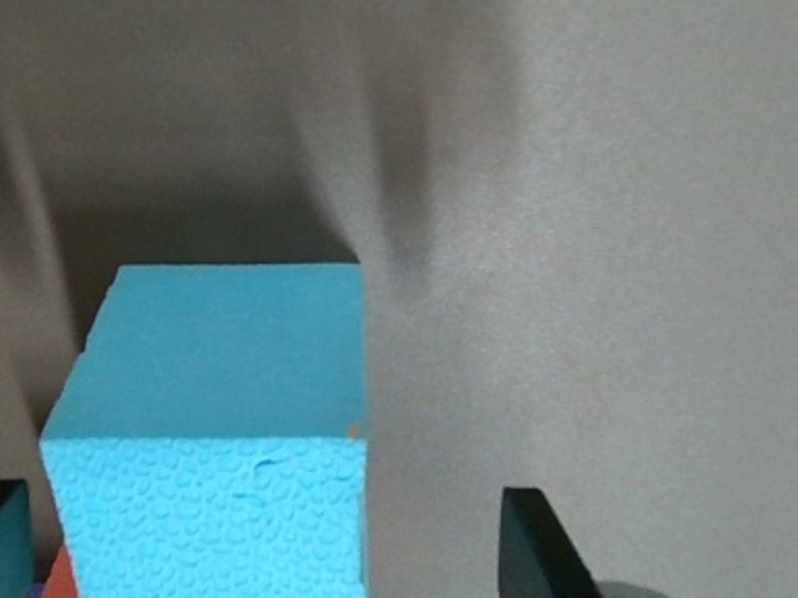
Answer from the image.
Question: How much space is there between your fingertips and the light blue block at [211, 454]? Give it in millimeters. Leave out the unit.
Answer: 35

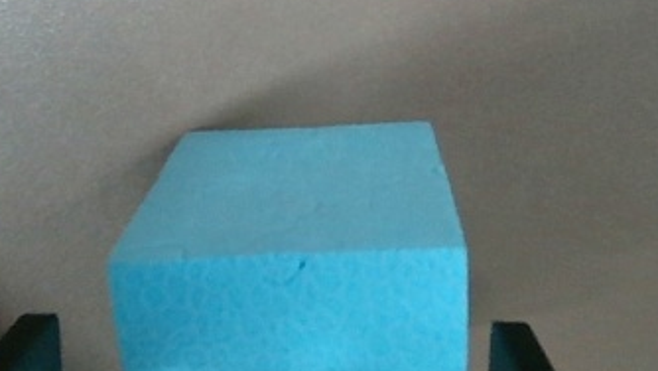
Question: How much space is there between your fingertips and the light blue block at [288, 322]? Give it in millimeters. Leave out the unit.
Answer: 44

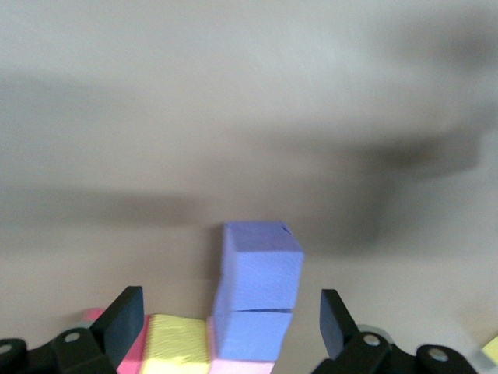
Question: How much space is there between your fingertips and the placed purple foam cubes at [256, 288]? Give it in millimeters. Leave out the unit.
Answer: 96

